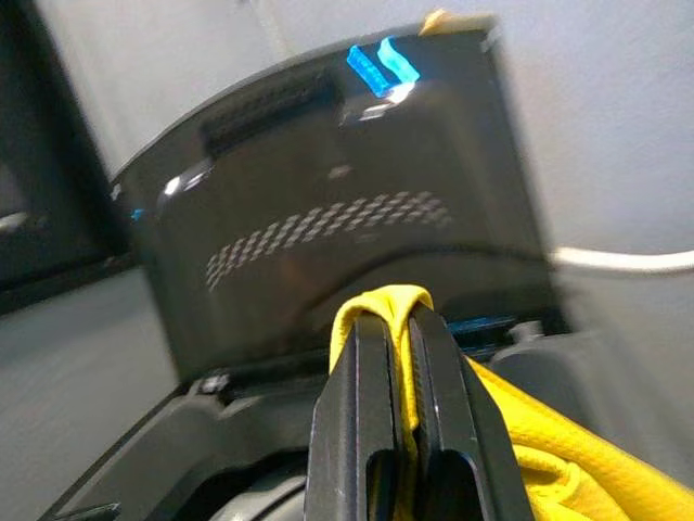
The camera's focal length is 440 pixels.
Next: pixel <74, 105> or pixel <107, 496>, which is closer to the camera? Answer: Pixel <107, 496> is the nearer one.
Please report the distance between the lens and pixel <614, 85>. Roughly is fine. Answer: I'd say 0.46 m.
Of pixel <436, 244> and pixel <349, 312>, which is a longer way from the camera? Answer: Pixel <436, 244> lies farther out.
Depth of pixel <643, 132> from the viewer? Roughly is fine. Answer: Its depth is about 0.46 m.
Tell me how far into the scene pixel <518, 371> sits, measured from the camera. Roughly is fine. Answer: The camera is 0.37 m from pixel <518, 371>.
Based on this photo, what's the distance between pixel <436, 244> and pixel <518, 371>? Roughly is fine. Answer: Approximately 0.13 m.
